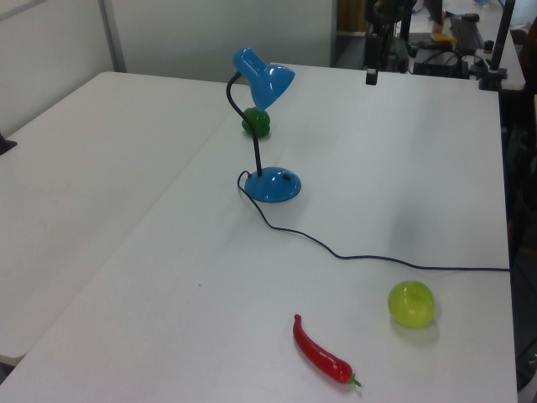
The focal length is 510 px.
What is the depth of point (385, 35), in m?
0.985
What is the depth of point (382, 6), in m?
0.943
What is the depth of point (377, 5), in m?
0.945
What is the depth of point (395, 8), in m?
0.945
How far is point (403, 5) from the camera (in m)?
0.956
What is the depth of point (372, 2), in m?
0.949
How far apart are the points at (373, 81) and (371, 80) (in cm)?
0.6
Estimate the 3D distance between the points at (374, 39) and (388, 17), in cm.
5.1
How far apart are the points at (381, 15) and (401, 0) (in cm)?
4.4
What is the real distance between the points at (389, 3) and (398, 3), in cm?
1.7
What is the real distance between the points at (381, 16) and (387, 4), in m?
0.023
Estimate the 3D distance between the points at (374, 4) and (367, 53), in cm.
8.7
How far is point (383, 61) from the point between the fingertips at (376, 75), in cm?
4.6
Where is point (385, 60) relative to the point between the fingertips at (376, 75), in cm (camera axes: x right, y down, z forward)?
2.3, -3.6, 1.9
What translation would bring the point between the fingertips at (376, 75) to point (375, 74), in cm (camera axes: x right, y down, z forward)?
-1.3, 0.9, -5.2
